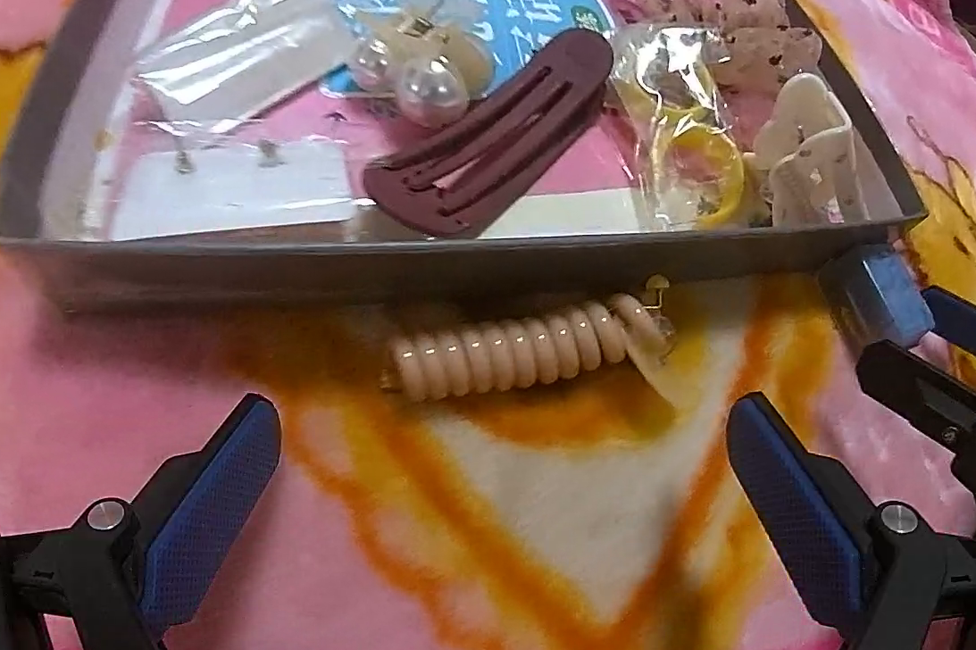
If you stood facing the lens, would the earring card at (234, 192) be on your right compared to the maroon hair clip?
yes
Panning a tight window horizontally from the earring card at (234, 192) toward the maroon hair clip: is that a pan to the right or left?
right
